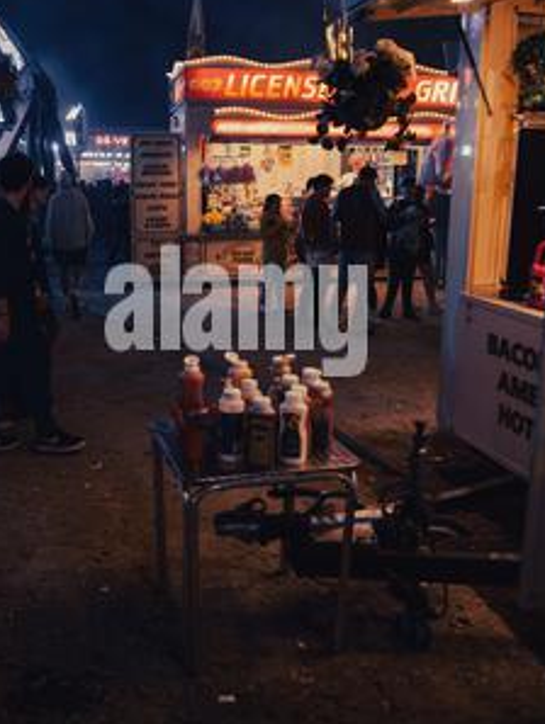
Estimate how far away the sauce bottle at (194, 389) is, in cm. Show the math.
Edge pixels: (192, 354), (192, 417)
Physical size ~ 29.5 cm
Size in the image = 417 - 354 = 63 px
Focal length ~ 780 px
Depth = focal length * physical size / size in the image = 780 * 29.5 / 63 = 365.2 cm
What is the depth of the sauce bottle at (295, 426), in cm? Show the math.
Edge pixels: (293, 386), (293, 466)
Physical size ~ 35.7 cm
Size in the image = 466 - 386 = 80 px
Depth = focal length * physical size / size in the image = 780 * 35.7 / 80 = 348.1 cm
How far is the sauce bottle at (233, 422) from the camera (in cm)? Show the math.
Edge pixels: (229, 379), (229, 465)
Physical size ~ 38.3 cm
Size in the image = 465 - 379 = 86 px
Depth = focal length * physical size / size in the image = 780 * 38.3 / 86 = 347.4 cm
